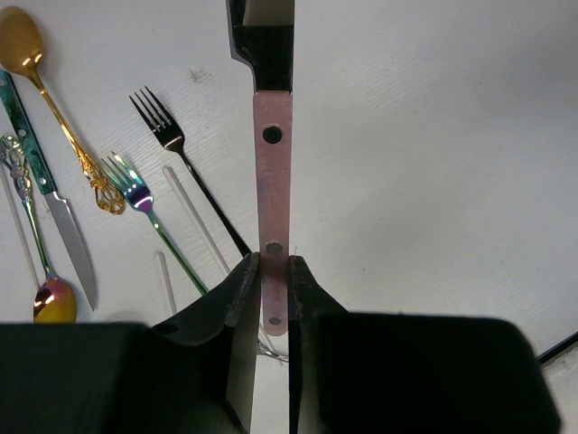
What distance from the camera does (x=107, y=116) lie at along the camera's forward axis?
0.327 meters

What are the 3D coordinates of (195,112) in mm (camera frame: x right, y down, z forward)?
(-85, -104, 332)

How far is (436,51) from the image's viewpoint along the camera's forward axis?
33.8 cm

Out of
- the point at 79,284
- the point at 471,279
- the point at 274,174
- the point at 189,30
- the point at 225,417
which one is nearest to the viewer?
the point at 225,417

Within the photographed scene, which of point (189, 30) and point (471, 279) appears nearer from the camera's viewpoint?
point (189, 30)

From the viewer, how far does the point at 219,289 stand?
10.2cm

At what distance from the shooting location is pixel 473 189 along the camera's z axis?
35.8cm

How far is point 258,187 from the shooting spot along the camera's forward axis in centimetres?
11.9

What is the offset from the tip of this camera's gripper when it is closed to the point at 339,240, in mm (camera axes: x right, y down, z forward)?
(59, 2, 207)

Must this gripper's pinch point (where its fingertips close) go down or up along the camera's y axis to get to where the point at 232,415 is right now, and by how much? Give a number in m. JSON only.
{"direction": "down", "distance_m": 0.024}

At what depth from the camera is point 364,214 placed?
354 millimetres

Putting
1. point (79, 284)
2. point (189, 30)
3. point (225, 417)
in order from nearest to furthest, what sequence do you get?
point (225, 417)
point (189, 30)
point (79, 284)

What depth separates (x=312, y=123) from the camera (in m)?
0.340

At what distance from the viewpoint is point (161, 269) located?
0.345 meters

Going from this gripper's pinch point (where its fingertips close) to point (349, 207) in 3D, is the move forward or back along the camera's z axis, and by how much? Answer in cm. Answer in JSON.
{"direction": "forward", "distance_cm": 20.3}

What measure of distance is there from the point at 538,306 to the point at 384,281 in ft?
0.577

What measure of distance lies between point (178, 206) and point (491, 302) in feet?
1.122

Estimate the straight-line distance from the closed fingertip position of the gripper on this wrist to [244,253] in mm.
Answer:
206

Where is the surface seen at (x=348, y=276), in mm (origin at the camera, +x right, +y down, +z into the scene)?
(64, 55, 362)

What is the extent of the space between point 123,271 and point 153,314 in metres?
0.052

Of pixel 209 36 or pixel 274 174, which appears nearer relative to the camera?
pixel 274 174

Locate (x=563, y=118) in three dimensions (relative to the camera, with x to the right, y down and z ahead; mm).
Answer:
(281, -105, 354)

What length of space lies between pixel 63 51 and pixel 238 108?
0.166 m

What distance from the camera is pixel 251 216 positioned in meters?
0.348

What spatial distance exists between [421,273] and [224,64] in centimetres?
28.4

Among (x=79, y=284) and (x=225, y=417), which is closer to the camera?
(x=225, y=417)

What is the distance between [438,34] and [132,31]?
0.943 ft
